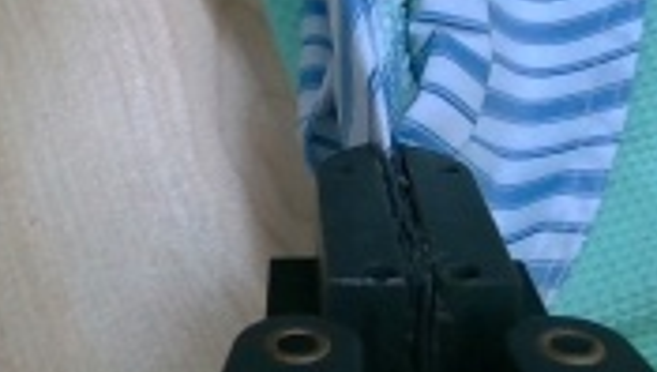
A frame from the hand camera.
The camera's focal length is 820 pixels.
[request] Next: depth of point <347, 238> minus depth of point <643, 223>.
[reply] Approximately -7.0 centimetres.
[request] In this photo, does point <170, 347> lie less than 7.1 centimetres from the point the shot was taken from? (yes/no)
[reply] No.
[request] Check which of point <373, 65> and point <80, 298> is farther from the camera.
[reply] Point <80, 298>.
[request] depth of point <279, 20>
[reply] Approximately 14.9 centimetres.
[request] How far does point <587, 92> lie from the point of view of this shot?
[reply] Approximately 13.7 centimetres.
